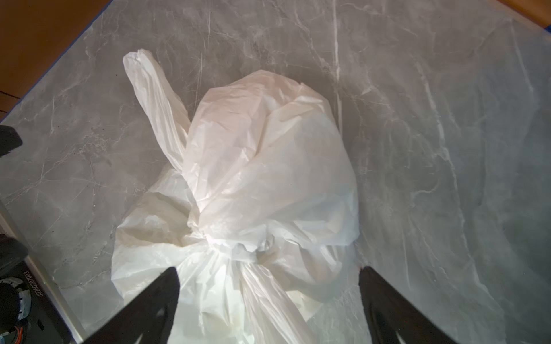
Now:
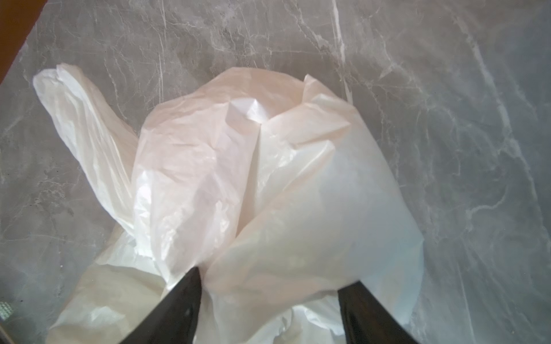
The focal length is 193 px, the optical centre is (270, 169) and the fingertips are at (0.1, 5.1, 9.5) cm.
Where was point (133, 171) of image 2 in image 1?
[193, 122]
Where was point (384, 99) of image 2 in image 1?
[363, 109]
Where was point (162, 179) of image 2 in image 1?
[218, 127]
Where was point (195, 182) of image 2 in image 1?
[237, 132]
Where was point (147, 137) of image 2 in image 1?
[206, 106]
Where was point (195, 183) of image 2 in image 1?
[236, 132]
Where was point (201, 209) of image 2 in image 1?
[236, 148]
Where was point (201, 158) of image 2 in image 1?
[242, 120]
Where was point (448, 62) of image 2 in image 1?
[408, 90]
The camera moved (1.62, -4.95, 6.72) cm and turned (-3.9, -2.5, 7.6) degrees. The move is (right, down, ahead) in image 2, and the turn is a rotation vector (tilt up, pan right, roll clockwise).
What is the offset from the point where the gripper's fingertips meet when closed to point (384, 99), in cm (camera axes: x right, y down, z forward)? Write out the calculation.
Match in image 1: (363, 109)
Lens distortion: small
Corrected for the turn = (363, 109) rotated by (3.9, 2.5, -7.6) degrees = (366, 80)
Disparity in y = 80 - 99 = -19 px
Pixels from centre = 80 - 169 = -89 px
Depth = (focal length * move down - pixels from centre * move ahead) / disparity = (193 * (-4.95) - (-89) * 6.72) / (-19) = (-955.35 - (-598.08)) / (-19) = -357.27 / (-19) = 18.8 cm
Right of the camera ~ 11.2 cm
Down from the camera ~ -6.3 cm
Offset = (right, down, depth) - fingertips = (11.2, -6.3, 18.8) - (0.1, 5.1, 9.5) = (11.1, -11.4, 9.3) cm
Would closing now pinch that exact spot? no
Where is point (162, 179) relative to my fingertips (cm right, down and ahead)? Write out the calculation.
Match in image 1: (218, 127)
Lens distortion: small, but non-square pixels can throw off triangulation
Estimated depth ~ 9.0 cm
Right of the camera = (x - centre x) * depth / focal length = (162 - 270) * 9.0 / 193 = -5.0 cm
Down from the camera = (y - centre y) * depth / focal length = (179 - 169) * 9.0 / 193 = 0.5 cm
Offset = (right, down, depth) - fingertips = (-5.0, 0.5, 9.0) - (0.1, 5.1, 9.5) = (-5.1, -4.6, -0.5) cm
Would closing now pinch that exact spot? no
